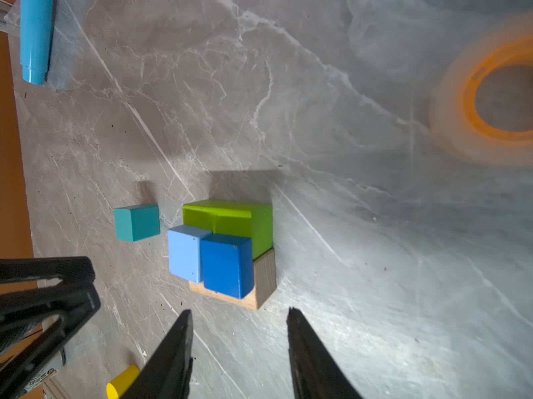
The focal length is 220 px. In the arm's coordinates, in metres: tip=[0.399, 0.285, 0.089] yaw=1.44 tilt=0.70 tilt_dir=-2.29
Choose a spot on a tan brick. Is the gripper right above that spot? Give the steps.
Tan brick: at (266, 276)
Going straight down, the gripper lands at: (298, 263)
Error right in the image ≈ -0.017 m
Error up in the image ≈ -0.007 m
Image right, in the arm's axes = (cos(yaw), sin(yaw)) = (cos(1.44), sin(1.44)) = (0.130, 0.991)
Image up, in the arm's axes = (-sin(yaw), cos(yaw)) = (-0.991, 0.130)
Move = error right × image right + error up × image up = -0.017 × (0.130, 0.991) + (-0.007) × (-0.991, 0.130) = (0.005, -0.018) m
Target = tip + move = (0.399, 0.285) + (0.005, -0.018) = (0.404, 0.267) m
Distance to move = √(0.005² + (-0.018)²) = 0.019 m
Lined up (within 0.02 m)? 0.019 < 0.02, so yes
